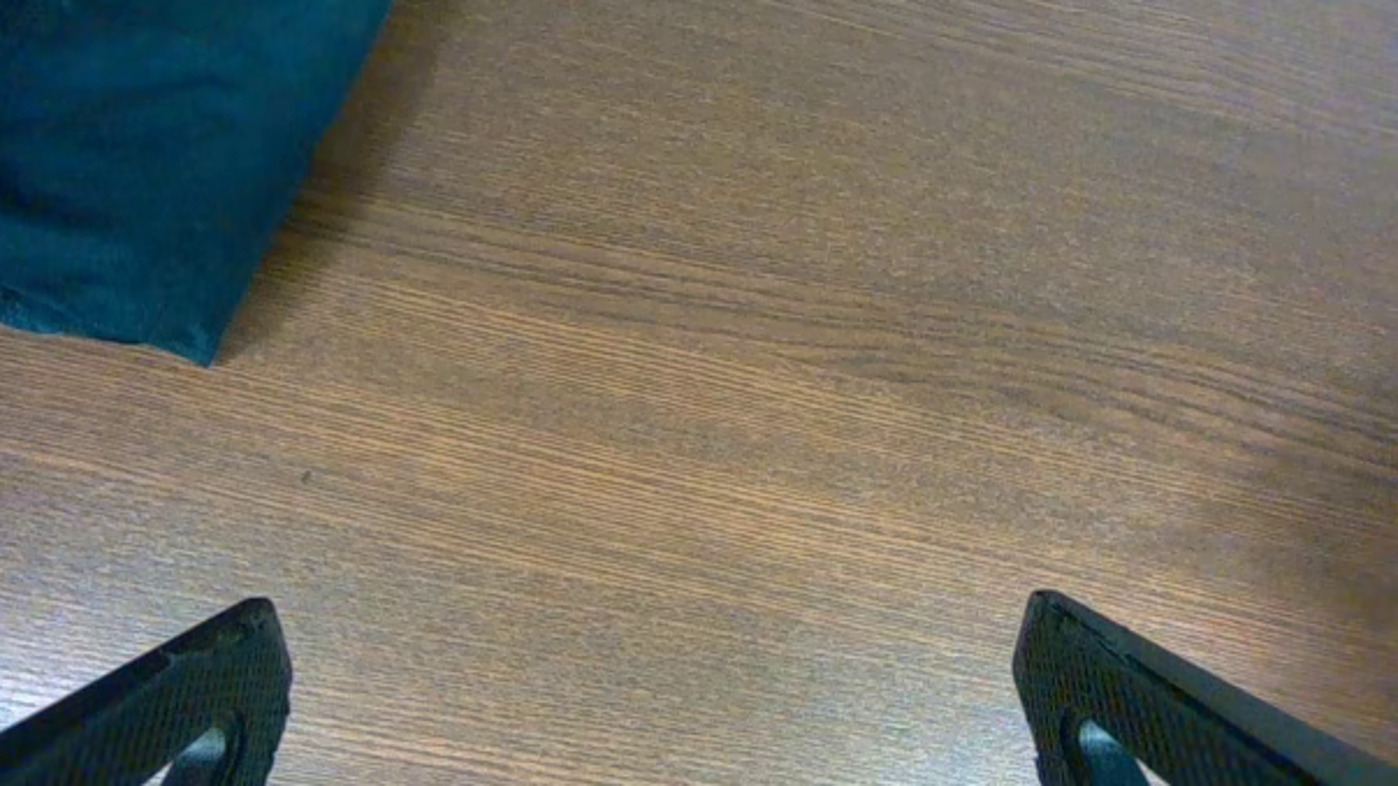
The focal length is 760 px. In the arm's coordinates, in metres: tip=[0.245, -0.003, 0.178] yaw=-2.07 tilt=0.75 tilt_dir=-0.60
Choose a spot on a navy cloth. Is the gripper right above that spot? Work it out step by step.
Navy cloth: pixel (133, 75)
Going straight down, the gripper lands at: (608, 606)
Error right in the picture ≈ -0.177 m
Error up in the picture ≈ 0.180 m
Picture right, in the arm's axes = (cos(yaw), sin(yaw)) = (cos(-2.07), sin(-2.07)) = (-0.479, -0.878)
Picture up, in the arm's axes = (-sin(yaw), cos(yaw)) = (0.878, -0.479)
Move = error right · picture right + error up · picture up = -0.177 · (-0.479, -0.878) + 0.180 · (0.878, -0.479) = (0.243, 0.069) m
Target = tip + move = (0.245, -0.003) + (0.243, 0.069) = (0.488, 0.066) m
Length of the move = √(0.243² + 0.069²) = 0.253 m
Lined up (within 0.02 m)? 0.253 ≥ 0.02, so no
